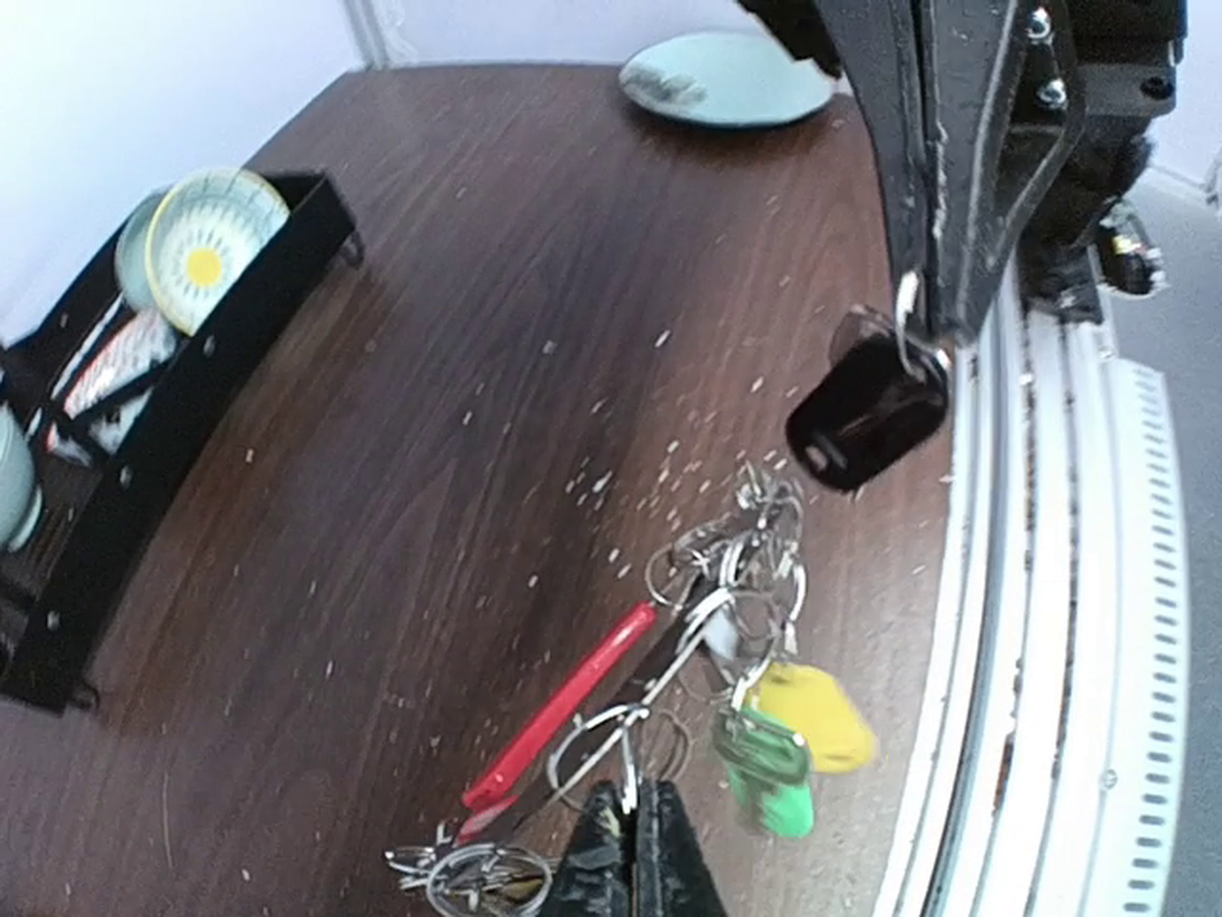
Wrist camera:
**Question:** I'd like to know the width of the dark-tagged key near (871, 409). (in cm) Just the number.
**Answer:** 2.1

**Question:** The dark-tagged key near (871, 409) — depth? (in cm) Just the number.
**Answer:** 10.9

